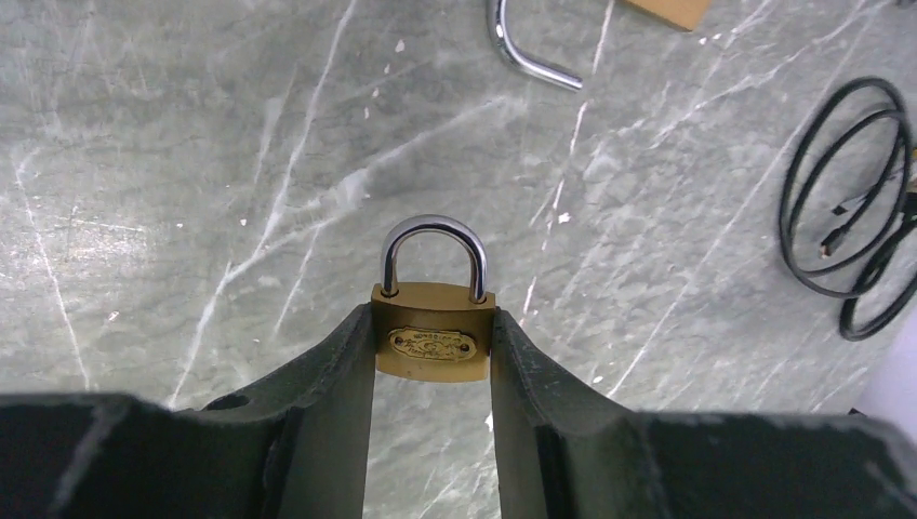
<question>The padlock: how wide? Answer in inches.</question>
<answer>1.5 in.</answer>
